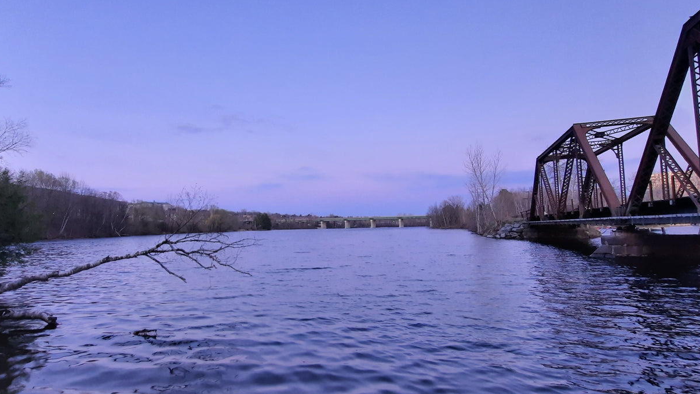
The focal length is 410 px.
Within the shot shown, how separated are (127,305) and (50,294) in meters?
5.92

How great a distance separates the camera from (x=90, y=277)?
24238 millimetres

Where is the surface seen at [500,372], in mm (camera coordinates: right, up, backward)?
(2690, -3168, -7472)

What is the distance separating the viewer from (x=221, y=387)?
6698 millimetres

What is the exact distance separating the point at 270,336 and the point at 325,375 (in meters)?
3.15

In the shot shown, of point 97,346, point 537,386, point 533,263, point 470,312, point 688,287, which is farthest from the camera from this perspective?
point 533,263

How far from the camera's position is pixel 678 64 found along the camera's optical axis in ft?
61.7

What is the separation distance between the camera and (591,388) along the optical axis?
264 inches

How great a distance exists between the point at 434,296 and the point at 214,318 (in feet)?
26.6

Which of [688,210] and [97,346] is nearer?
[97,346]

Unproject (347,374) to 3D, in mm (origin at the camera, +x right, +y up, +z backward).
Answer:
(-69, -3244, -7380)

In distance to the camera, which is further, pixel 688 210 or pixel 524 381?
pixel 688 210

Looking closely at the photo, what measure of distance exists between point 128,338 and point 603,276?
21239 mm

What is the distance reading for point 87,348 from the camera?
896cm

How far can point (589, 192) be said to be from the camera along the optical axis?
117ft

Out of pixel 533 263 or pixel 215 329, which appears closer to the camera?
pixel 215 329

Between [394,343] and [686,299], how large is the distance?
11.3m

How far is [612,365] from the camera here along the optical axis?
25.6ft

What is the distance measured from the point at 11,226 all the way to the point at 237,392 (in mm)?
13654

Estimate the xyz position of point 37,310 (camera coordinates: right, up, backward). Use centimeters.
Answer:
(-971, -354, -1197)

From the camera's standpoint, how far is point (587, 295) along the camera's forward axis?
1561 cm

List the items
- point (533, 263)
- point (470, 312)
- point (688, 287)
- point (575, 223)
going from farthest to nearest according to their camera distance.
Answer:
point (575, 223) → point (533, 263) → point (688, 287) → point (470, 312)

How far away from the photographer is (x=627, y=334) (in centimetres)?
1008
